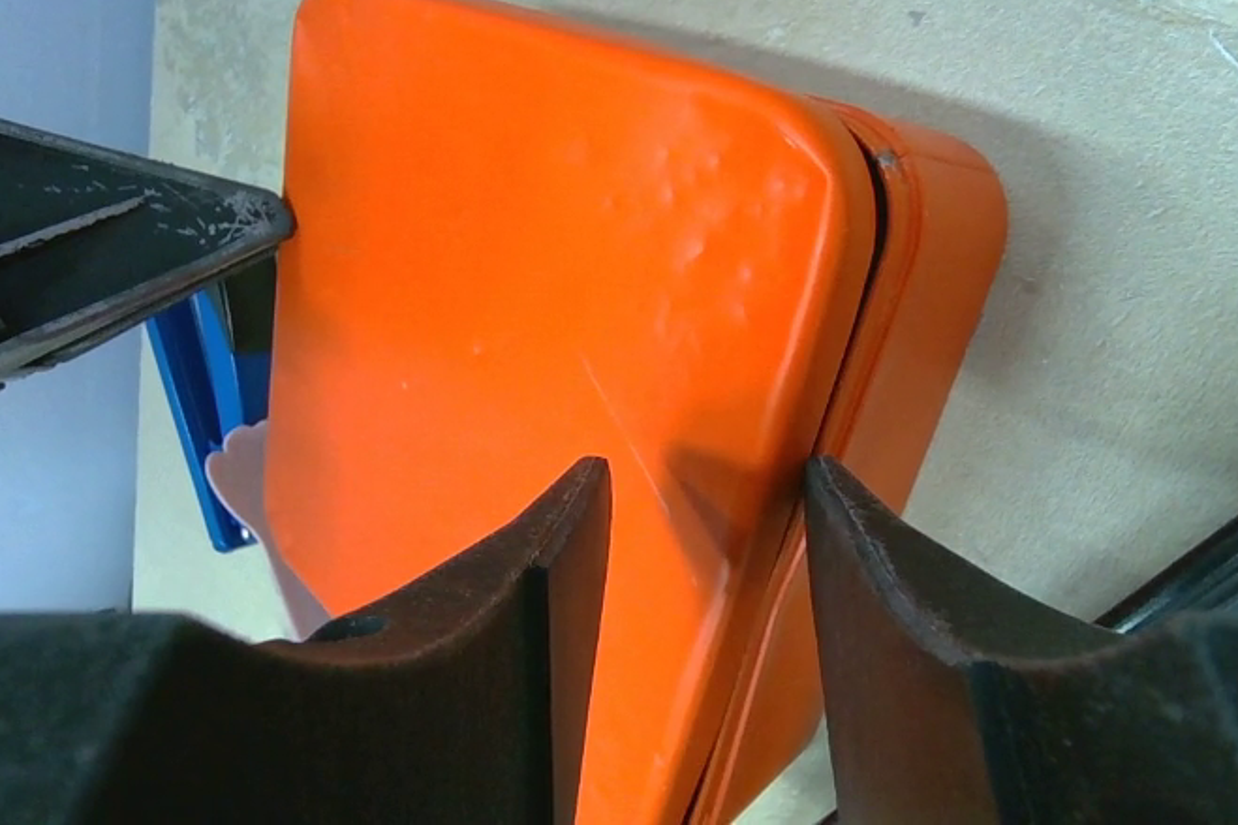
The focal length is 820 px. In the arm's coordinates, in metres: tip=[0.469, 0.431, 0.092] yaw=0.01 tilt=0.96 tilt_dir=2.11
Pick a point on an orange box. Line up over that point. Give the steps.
Orange box: pixel (635, 262)
Where the gripper would land: (705, 470)
Offset right in the picture: about -0.015 m
Offset up in the picture: about 0.038 m
Picture right, in the arm's axes = (cos(yaw), sin(yaw)) = (cos(0.01), sin(0.01)) = (1.000, 0.010)
Picture up, in the arm's axes = (-sin(yaw), cos(yaw)) = (-0.010, 1.000)
Move = offset right * picture right + offset up * picture up = -0.015 * (1.000, 0.010) + 0.038 * (-0.010, 1.000) = (-0.015, 0.038) m
New position = tip + move = (0.469, 0.431) + (-0.015, 0.038) = (0.454, 0.469) m
Distance to move = sqrt((-0.015)^2 + 0.038^2) = 0.041 m
Already lined up (within 0.02 m)? 0.041 >= 0.02, so no
